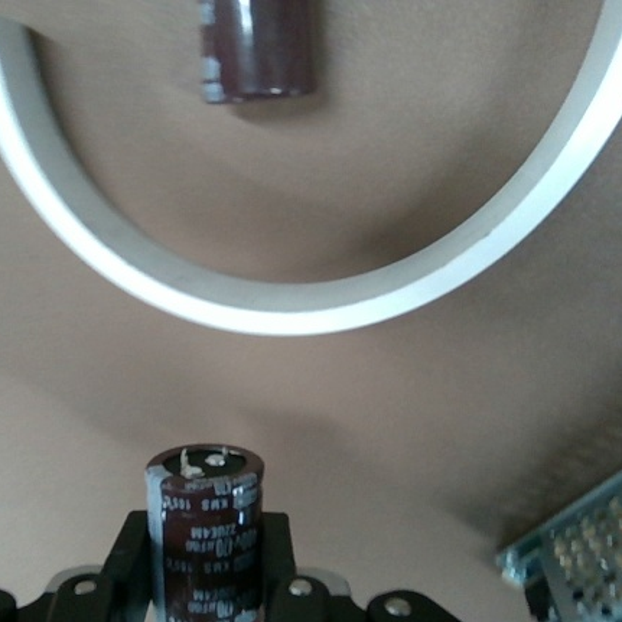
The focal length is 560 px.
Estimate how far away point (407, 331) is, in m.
0.172
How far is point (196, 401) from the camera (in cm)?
19.9
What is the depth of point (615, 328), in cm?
15.8
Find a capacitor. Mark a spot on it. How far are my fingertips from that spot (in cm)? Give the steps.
Where the fingertips would meet: at (206, 564), depth ≈ 16.4 cm
Capacitor: at (204, 549), depth ≈ 13.2 cm
Forward = object depth - fingertip depth = 13.2 - 16.4 = -3.2 cm
Right of the fingertips ≈ 0.2 cm
Down from the fingertips ≈ -1.6 cm
Distance = √(forward² + right² + down²) = √((-3.2)² + 0.2² + (-1.6)²) = 3.6 cm
